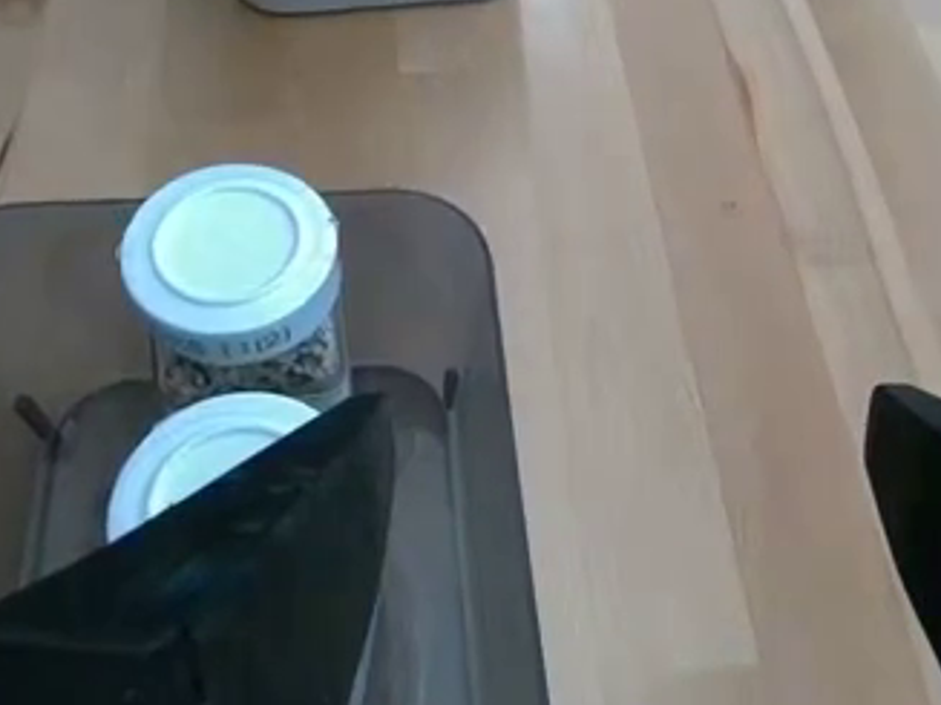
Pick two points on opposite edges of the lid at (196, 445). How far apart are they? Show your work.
Real size ≈ 3.4 cm
Endpoints: (110, 499), (278, 394)
Size in pixels = sqrt((278 - 110)^2 + (499 - 394)^2) = 198 px
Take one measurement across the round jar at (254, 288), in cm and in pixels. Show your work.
Real size ≈ 4.2 cm
Endpoints: (129, 298), (339, 282)
Size in pixels = sqrt((339 - 129)^2 + (298 - 282)^2) = 211 px
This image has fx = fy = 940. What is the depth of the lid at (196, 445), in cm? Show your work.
Depth = focal length * real size / size in pixels = 940 * 3.4 / 198 = 16.1 cm
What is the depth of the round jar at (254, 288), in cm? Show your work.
Depth = focal length * real size / size in pixels = 940 * 4.2 / 211 = 18.7 cm
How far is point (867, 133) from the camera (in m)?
0.39
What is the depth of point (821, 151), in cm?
38.2
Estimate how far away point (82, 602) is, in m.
0.06
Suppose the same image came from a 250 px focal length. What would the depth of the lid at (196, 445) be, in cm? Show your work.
Depth = focal length * real size / size in pixels = 250 * 3.4 / 198 = 4.3 cm
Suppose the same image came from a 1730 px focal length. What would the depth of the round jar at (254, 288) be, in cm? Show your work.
Depth = focal length * real size / size in pixels = 1730 * 4.2 / 211 = 34.4 cm
